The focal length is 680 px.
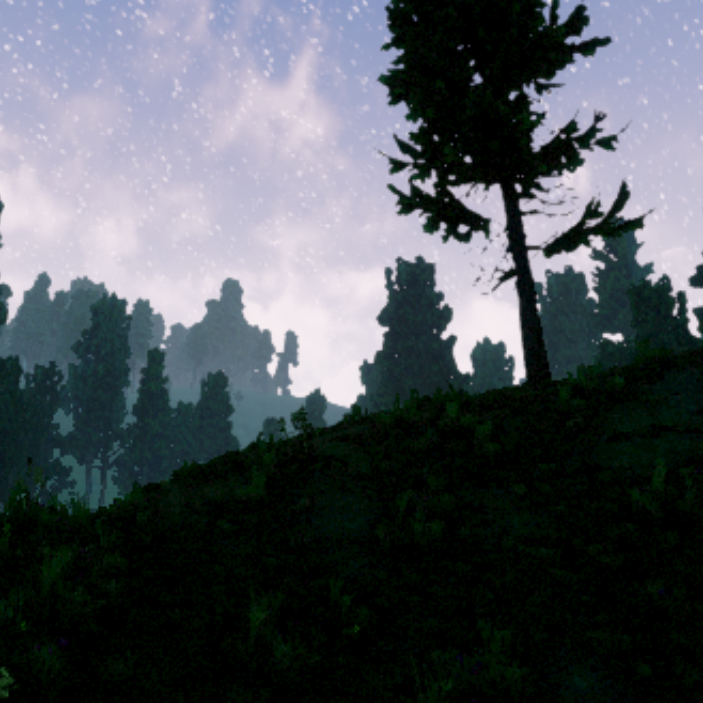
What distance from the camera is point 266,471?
30.7ft

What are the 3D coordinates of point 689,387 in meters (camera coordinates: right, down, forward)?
(4.69, 0.41, 10.55)

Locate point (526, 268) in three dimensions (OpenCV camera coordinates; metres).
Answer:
(3.68, -1.86, 15.11)

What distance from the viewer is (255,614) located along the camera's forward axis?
4770 mm

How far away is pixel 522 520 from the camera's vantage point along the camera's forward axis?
793 centimetres

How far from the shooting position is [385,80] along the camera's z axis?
52.4 feet

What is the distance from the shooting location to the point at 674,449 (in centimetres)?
886

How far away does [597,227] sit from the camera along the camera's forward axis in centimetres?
1453

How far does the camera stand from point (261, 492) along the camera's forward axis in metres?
8.75

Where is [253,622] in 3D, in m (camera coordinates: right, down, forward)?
(-0.64, 1.66, 4.58)

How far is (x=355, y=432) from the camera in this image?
11882mm

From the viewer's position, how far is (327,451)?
10803mm
